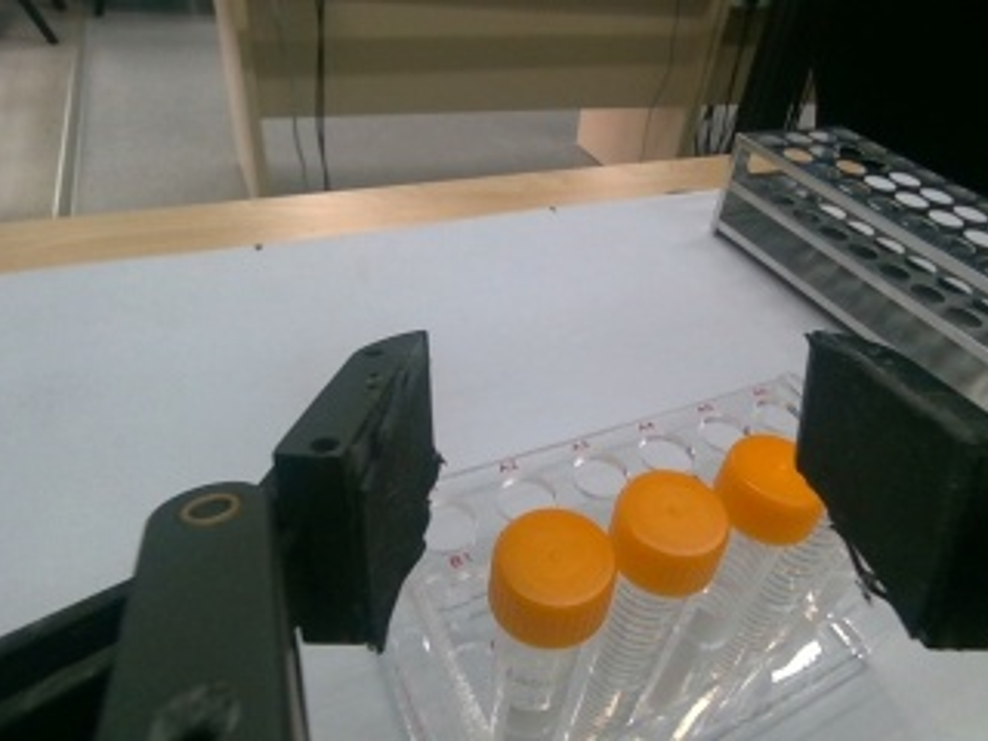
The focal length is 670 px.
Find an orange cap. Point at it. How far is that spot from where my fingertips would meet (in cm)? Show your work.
Where the fingertips would meet: pixel (608, 382), depth ≈ 11.2 cm
Orange cap: pixel (551, 563), depth ≈ 10.9 cm
Forward = object depth - fingertip depth = 10.9 - 11.2 = -0.3 cm
Right of the fingertips ≈ -1.0 cm
Down from the fingertips ≈ 2.9 cm
Distance = sqrt(forward^2 + right^2 + down^2) = sqrt((-0.3)^2 + (-1.0)^2 + 2.9^2) = 3.1 cm
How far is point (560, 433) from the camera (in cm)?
30.6
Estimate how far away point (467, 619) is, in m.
0.153
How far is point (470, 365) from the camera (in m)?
0.335
